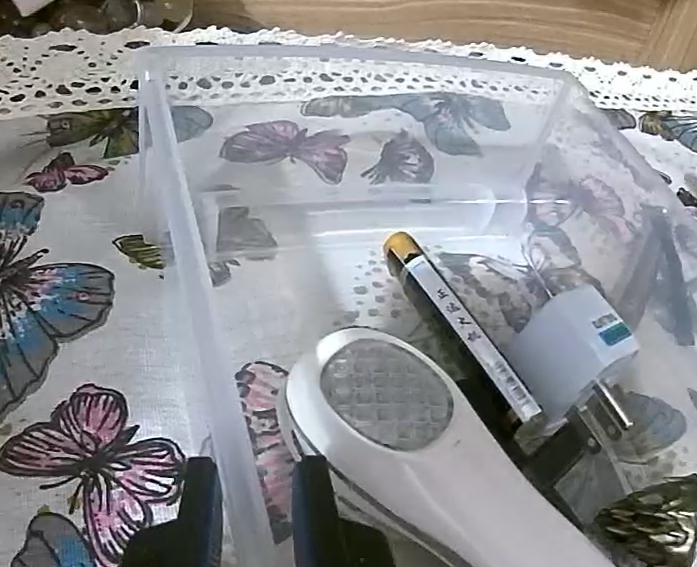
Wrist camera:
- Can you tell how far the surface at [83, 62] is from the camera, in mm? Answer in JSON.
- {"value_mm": 224}
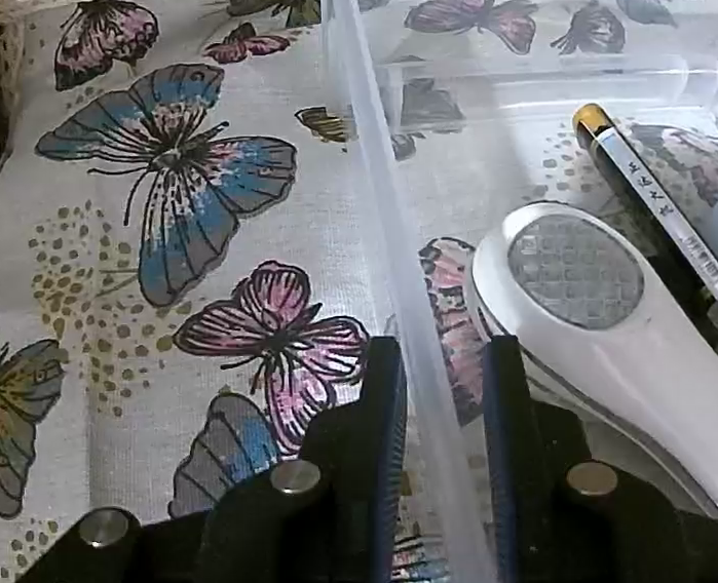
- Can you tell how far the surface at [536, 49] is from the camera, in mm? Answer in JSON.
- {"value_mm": 198}
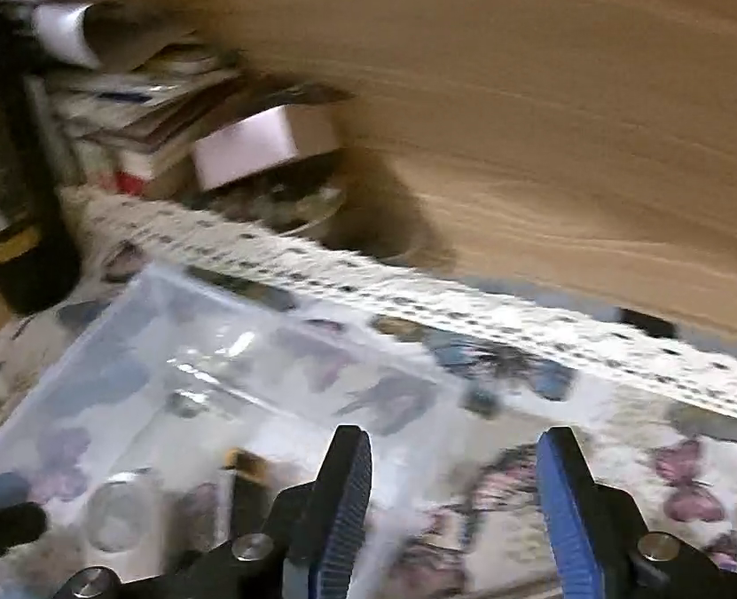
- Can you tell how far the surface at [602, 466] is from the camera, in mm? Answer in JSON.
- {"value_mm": 252}
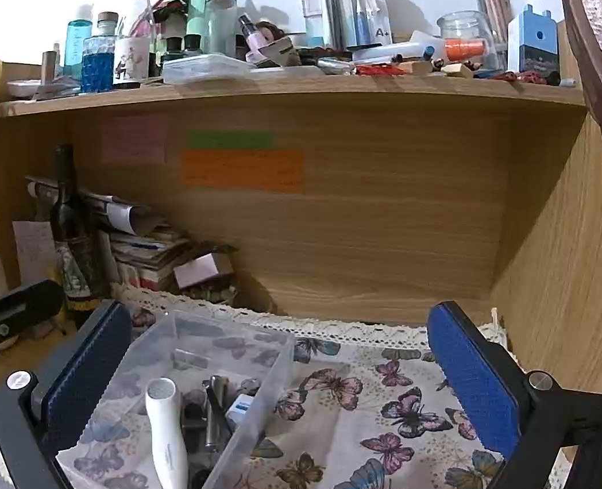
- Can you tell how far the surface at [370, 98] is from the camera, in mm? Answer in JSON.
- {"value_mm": 320}
